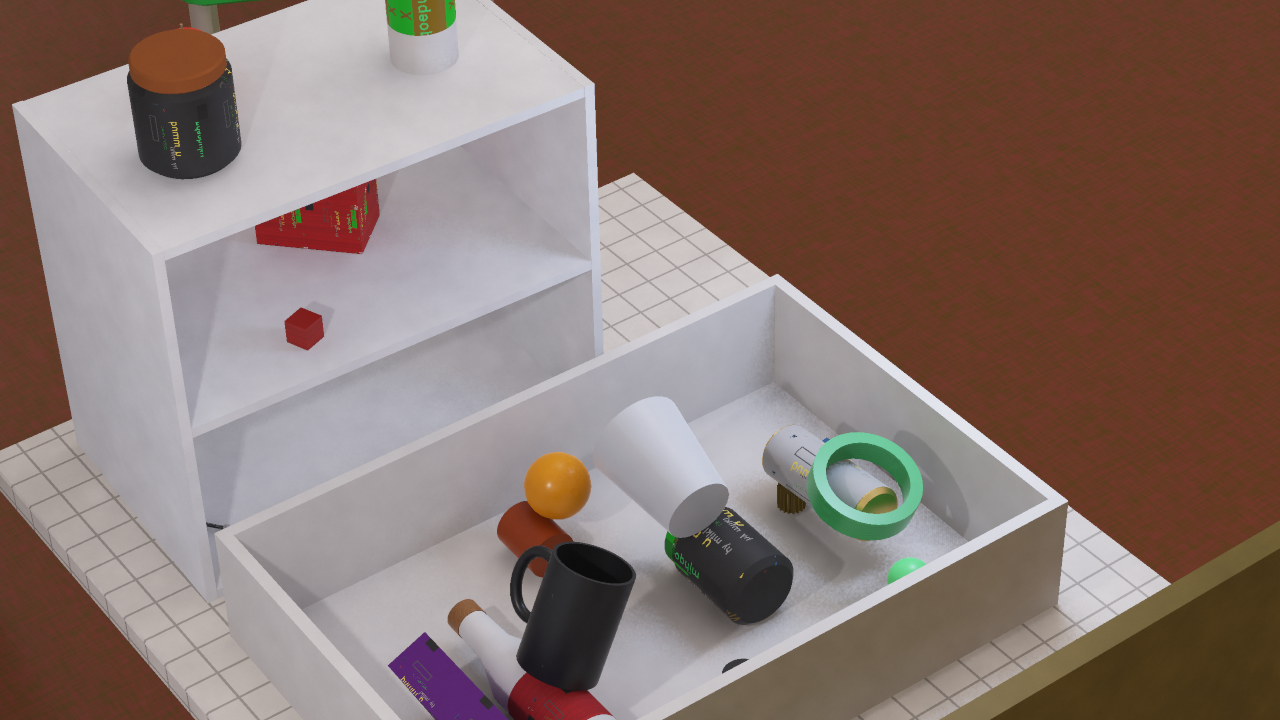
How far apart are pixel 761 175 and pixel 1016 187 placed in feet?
1.23

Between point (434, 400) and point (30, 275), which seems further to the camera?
point (30, 275)

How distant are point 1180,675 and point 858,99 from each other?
241.6 centimetres

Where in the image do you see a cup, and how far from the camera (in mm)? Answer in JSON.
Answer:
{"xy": [661, 466], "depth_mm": 2369}

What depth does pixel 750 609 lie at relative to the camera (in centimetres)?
238.7

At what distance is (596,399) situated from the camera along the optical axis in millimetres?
2528

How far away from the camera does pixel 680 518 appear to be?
7.777 feet

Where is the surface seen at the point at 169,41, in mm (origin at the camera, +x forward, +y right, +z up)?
(2273, -384, 260)

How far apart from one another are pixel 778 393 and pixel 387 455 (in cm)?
42.8

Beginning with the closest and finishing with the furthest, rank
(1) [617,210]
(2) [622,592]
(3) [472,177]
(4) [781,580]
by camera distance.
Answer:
(2) [622,592]
(4) [781,580]
(3) [472,177]
(1) [617,210]

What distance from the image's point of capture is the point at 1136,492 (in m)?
3.55

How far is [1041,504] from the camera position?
2.35 metres

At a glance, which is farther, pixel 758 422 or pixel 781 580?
pixel 758 422

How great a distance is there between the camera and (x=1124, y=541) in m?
3.48

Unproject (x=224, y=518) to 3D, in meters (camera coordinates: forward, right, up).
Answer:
(2.521, -0.376, -0.144)

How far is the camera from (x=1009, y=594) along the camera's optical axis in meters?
2.37

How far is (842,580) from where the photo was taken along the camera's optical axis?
2452mm

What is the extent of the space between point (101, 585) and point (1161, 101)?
89.34 inches
